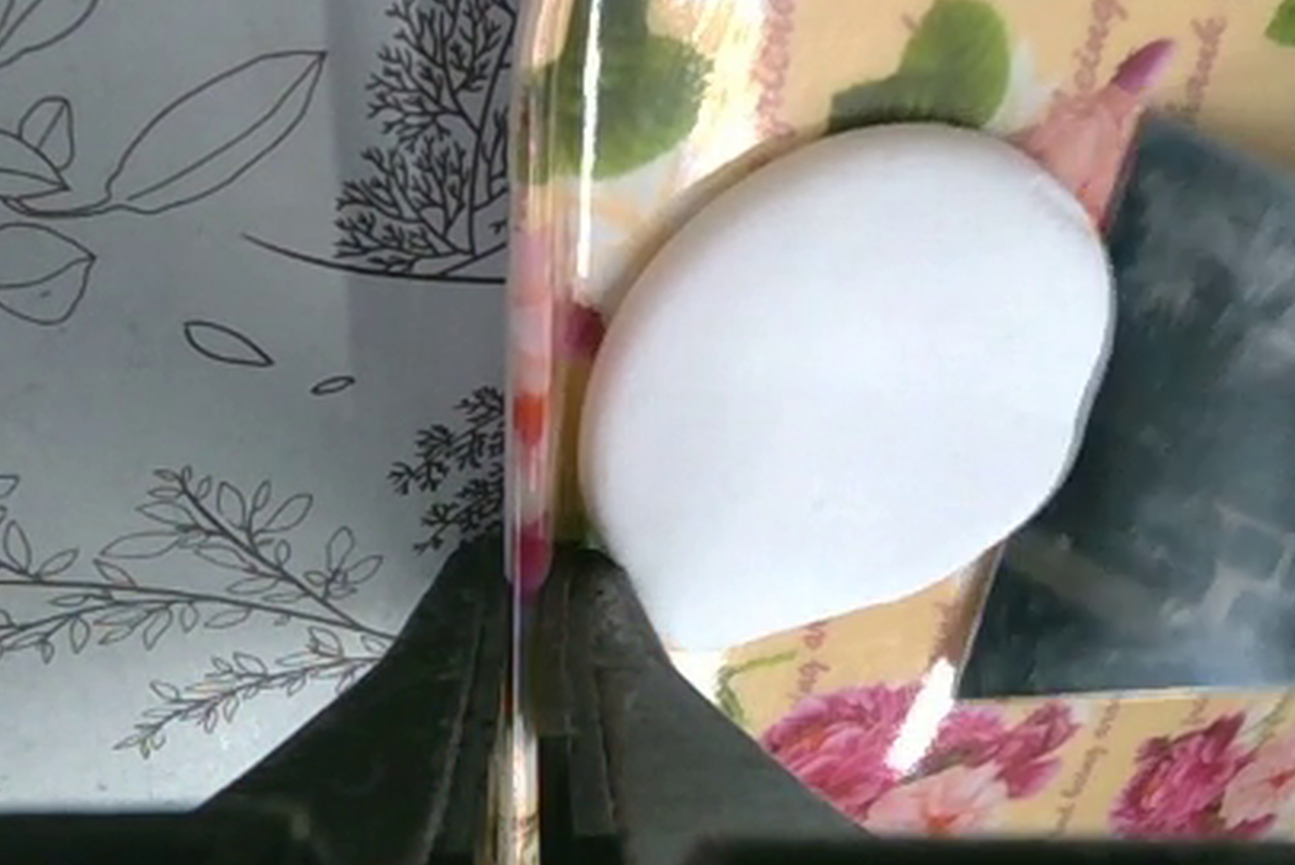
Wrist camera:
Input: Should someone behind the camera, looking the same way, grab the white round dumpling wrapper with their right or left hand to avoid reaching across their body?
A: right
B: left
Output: A
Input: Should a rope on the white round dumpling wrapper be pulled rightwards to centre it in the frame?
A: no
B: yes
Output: A
